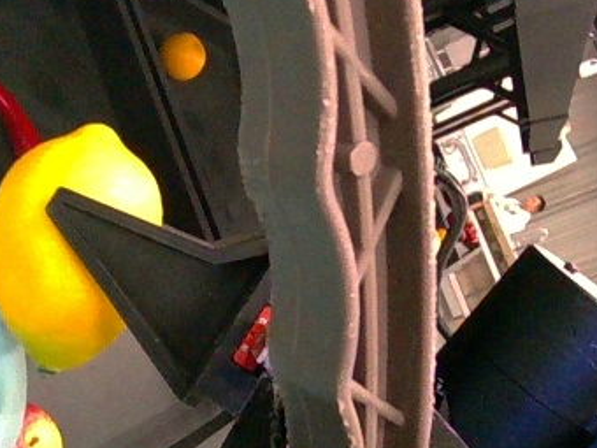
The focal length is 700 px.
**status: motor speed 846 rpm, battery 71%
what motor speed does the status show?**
the motor speed is 846 rpm.

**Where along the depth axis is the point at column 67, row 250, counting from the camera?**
Around 0.208 m

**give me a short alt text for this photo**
wrist camera view of a robot gripper over bins of colorful items

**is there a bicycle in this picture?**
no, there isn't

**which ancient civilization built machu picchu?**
the inca

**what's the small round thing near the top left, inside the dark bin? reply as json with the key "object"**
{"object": "small orange ball or fruit"}

